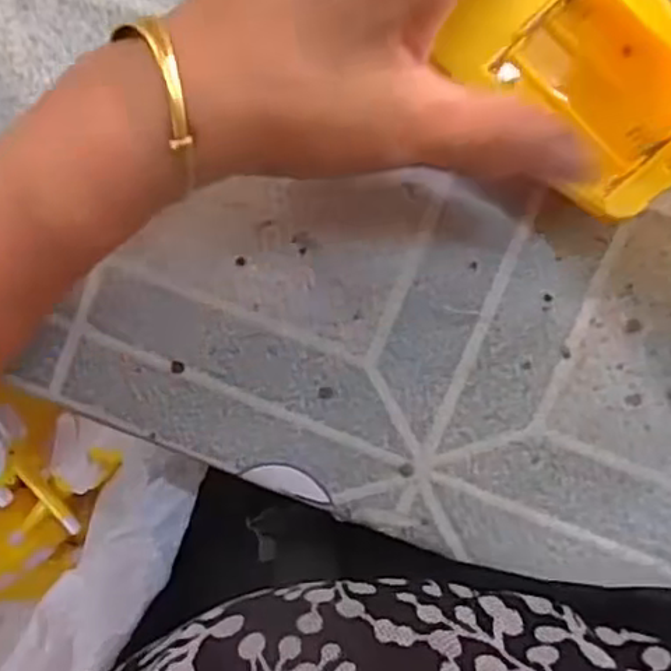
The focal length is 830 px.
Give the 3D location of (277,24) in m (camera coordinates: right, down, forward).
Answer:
(-0.016, -0.079, 0.211)

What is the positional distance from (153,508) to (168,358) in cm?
10.3

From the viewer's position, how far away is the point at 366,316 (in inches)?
12.02

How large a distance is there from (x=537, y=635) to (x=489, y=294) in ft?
0.393

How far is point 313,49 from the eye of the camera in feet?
0.696

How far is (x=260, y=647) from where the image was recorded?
21.7 cm

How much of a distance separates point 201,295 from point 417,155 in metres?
0.103

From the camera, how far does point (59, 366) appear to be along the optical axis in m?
0.298

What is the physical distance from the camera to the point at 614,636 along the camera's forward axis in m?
0.254

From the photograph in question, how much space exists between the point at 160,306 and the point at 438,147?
11.9cm

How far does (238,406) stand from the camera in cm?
30.4

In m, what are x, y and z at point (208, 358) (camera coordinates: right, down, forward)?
(-0.048, 0.009, 0.303)

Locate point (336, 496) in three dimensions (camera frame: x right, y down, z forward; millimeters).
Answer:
(-2, 60, 310)

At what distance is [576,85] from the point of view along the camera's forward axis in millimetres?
287

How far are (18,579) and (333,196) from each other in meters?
0.455

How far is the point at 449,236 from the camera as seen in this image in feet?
1.002

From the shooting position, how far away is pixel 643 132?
28.6cm
